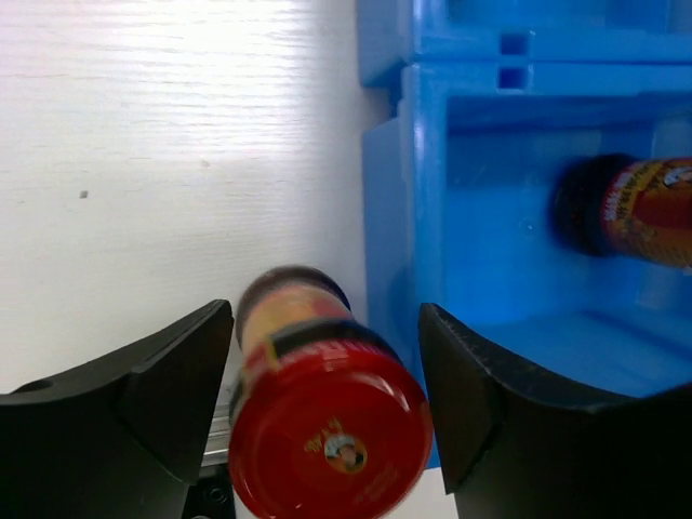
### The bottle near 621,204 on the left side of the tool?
No

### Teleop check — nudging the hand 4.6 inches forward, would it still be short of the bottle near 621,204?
No

